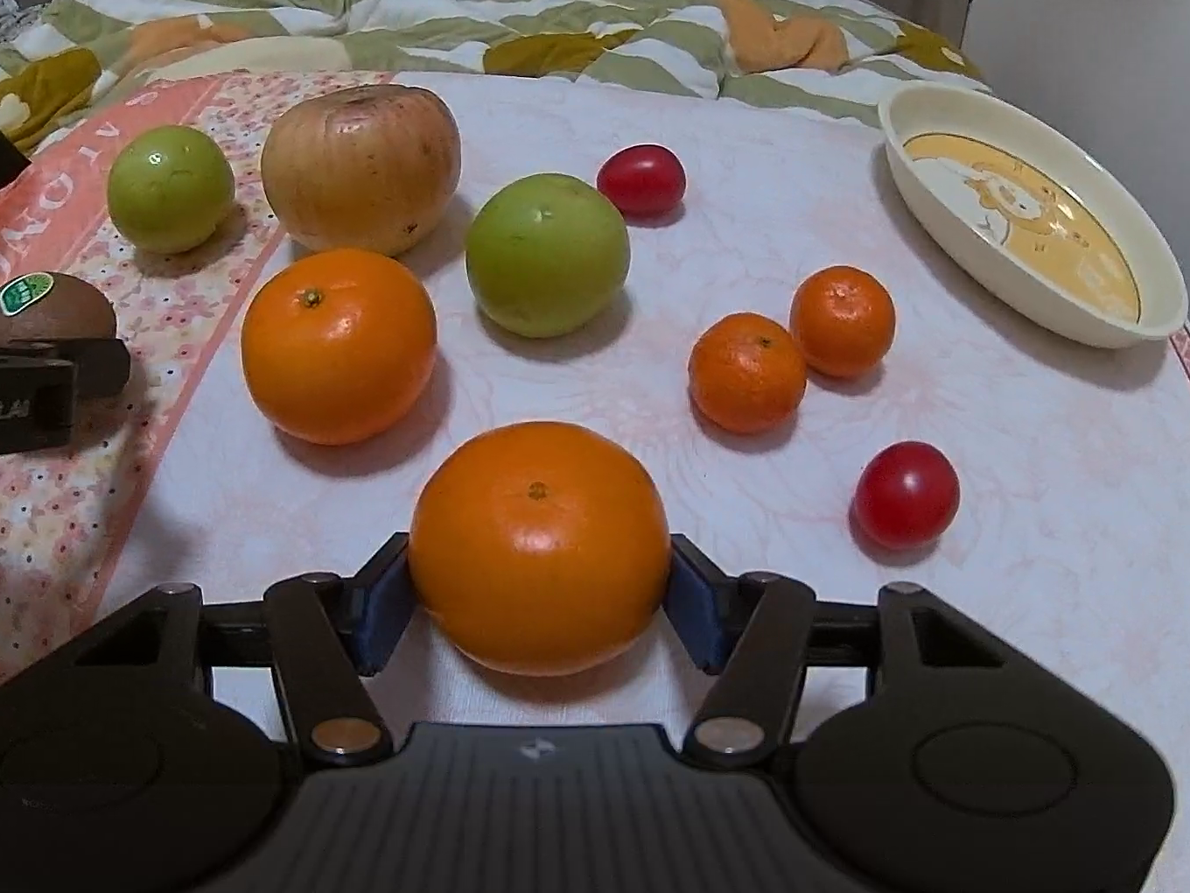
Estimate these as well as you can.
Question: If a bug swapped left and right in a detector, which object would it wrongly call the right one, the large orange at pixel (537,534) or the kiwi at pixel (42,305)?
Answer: the kiwi

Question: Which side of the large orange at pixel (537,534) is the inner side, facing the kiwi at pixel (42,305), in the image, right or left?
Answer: left

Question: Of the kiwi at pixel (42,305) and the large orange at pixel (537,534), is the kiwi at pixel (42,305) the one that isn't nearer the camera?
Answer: yes

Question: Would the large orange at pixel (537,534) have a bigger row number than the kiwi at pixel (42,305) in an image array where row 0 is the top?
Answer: yes

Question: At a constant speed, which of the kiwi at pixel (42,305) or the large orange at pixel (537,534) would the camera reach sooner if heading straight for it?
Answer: the large orange

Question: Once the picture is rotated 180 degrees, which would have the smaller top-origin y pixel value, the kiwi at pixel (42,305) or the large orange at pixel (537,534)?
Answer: the large orange

